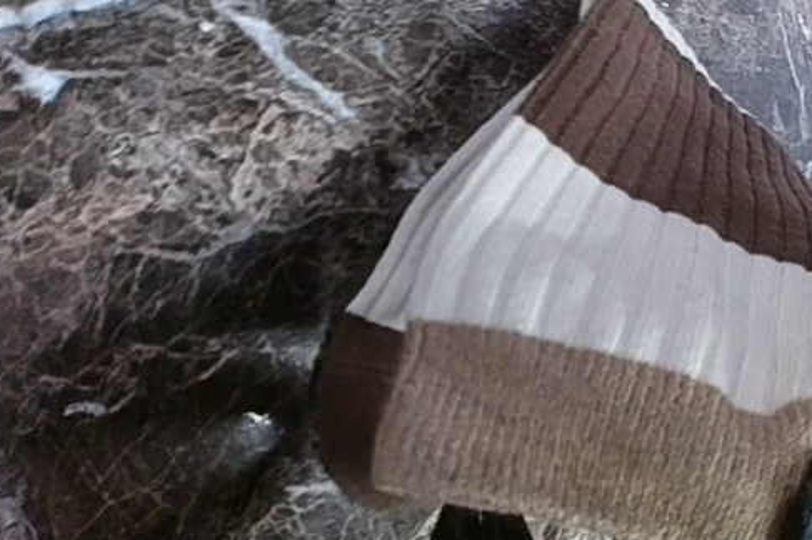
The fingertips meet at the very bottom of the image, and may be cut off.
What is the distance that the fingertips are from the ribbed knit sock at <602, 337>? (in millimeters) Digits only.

39

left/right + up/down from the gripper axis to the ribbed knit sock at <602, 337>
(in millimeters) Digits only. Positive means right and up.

18, 33

